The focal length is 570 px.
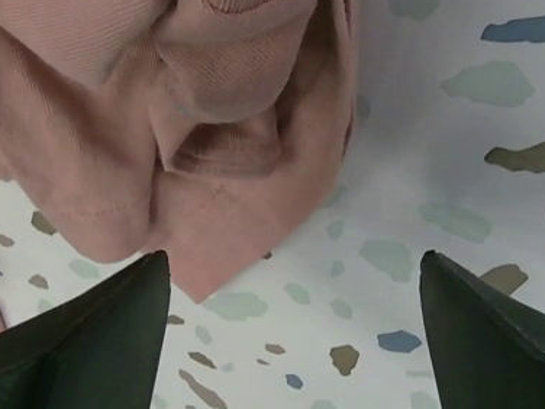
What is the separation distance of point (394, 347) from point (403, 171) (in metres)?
0.08

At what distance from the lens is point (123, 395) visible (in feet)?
0.37

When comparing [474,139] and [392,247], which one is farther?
[392,247]

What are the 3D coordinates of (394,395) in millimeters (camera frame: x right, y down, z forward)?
(48, 75, 224)

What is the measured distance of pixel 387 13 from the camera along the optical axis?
0.433 feet

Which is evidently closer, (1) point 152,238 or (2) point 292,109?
(2) point 292,109

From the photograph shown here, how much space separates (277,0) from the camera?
84 millimetres

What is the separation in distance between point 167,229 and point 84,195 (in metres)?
0.04

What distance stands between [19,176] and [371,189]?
0.10 metres

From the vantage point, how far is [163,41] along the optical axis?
9.6 cm

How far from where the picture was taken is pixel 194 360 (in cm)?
25.4

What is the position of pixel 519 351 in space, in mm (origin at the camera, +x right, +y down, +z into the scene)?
(36, 22, 82)

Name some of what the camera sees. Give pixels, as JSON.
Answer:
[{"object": "bunched sleeve", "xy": [157, 58]}]

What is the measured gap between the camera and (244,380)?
252mm

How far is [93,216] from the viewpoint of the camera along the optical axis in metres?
0.17

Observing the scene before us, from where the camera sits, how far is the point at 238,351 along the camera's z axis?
9.42 inches

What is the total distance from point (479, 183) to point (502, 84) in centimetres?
3.0

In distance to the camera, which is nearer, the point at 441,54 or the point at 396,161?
the point at 441,54
